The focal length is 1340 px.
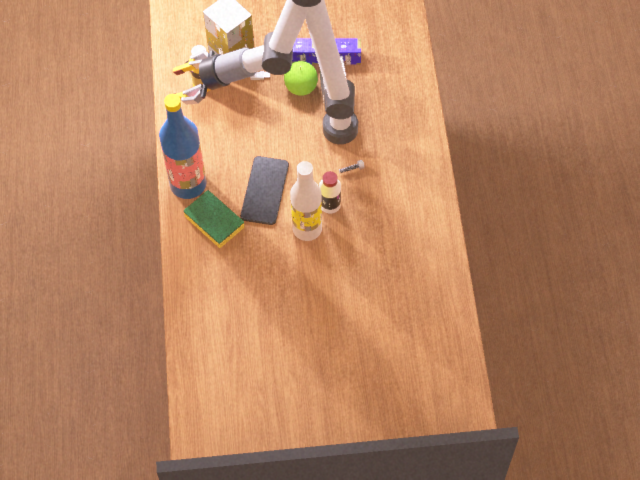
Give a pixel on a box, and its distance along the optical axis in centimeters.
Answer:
(228,27), 274.2 centimeters

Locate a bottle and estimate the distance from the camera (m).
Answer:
[306,204], 2.577 m

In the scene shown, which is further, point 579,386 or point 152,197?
point 152,197

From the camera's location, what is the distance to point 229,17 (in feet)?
9.035

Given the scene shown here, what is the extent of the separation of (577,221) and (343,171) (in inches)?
44.31

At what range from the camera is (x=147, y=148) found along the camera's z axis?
380.5 cm

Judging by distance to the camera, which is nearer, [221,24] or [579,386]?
[221,24]

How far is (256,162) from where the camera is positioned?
278.2 cm

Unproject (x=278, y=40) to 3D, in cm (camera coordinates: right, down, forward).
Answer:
(-7.7, -37.2, 250.4)

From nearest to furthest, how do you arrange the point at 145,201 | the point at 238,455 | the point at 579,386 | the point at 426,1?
the point at 238,455 → the point at 579,386 → the point at 145,201 → the point at 426,1

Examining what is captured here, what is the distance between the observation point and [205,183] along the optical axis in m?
2.757

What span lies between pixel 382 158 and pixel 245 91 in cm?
33.7

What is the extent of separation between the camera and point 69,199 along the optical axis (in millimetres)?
3728

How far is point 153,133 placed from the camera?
3.828 meters

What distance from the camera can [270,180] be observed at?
9.058 ft

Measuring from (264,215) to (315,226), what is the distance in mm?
122

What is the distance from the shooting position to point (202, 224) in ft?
8.842

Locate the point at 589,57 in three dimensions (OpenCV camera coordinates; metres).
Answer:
(0.791, -0.535, 3.937)

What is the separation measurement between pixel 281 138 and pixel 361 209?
9.42 inches
